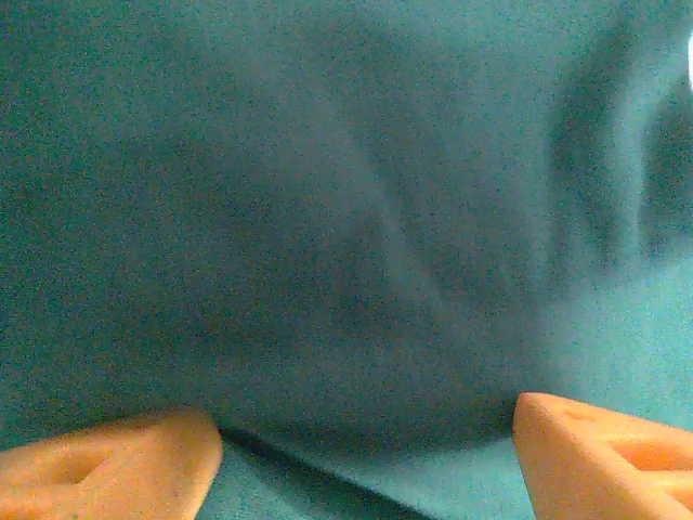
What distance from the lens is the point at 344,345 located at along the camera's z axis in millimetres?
84

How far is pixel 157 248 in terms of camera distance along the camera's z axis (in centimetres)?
7.4

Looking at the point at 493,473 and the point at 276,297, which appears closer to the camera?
the point at 276,297

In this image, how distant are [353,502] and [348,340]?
37 millimetres

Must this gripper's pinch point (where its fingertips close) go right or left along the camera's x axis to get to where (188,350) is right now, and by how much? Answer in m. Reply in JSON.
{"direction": "left", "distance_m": 0.032}

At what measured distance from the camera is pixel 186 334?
0.255ft

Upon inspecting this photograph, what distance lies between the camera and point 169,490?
7.4cm

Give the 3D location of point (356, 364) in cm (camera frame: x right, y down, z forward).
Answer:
(0.1, 2.1, 8.5)

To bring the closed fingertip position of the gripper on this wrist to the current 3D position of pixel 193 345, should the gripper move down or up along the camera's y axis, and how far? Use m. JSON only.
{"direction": "up", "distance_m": 0.019}

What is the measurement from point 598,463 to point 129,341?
0.264ft

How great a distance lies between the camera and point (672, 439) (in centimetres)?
6.9

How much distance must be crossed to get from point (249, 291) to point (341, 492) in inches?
1.91

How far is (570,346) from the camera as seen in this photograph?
9.9cm

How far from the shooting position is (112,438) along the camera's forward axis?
73 mm

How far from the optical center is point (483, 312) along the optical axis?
0.305 feet

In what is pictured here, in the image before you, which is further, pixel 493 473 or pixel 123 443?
pixel 493 473

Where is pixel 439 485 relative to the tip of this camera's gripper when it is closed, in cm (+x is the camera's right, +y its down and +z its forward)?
(1.9, 1.8, 0.4)

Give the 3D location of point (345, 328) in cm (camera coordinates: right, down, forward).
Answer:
(-0.1, 1.4, 8.4)

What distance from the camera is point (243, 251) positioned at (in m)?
0.08

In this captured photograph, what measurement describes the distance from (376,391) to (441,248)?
3.2cm

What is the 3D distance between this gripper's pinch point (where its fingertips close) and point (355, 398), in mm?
11

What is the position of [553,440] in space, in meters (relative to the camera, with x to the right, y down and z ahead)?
(0.037, 0.033, 0.076)

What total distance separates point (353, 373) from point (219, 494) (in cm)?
3.7
